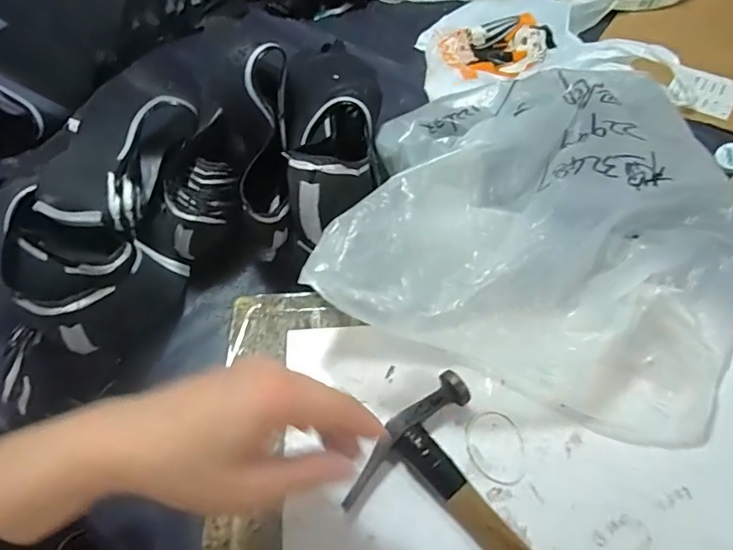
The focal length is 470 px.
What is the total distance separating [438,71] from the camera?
623 mm

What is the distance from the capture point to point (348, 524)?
1.125 feet

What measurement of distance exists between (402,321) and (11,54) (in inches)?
24.01

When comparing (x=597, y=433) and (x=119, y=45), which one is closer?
(x=597, y=433)

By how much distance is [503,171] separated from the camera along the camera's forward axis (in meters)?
0.419

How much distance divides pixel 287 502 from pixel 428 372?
150 mm

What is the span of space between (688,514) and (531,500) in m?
0.106

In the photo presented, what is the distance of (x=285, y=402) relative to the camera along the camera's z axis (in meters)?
0.231

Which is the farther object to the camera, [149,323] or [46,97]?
[46,97]

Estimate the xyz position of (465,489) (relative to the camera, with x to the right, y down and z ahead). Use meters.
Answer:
(0.068, 0.149, 0.341)

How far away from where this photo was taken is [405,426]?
1.181 ft

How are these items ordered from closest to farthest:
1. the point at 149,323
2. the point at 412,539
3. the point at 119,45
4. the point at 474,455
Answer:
the point at 412,539
the point at 474,455
the point at 149,323
the point at 119,45

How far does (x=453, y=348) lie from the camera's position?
0.363m

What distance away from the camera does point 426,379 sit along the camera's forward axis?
1.328ft

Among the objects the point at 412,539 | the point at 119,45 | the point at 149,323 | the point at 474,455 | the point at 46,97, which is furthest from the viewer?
the point at 119,45

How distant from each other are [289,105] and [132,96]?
16.8 cm

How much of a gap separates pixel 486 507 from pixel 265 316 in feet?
0.771

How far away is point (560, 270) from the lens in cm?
40.6

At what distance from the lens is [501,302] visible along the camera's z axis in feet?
1.260

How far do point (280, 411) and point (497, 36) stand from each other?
62.1 centimetres

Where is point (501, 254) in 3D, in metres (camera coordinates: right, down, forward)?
(0.112, -0.019, 0.395)

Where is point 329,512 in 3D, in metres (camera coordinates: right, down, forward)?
(-0.027, 0.169, 0.346)

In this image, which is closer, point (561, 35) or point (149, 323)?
point (149, 323)
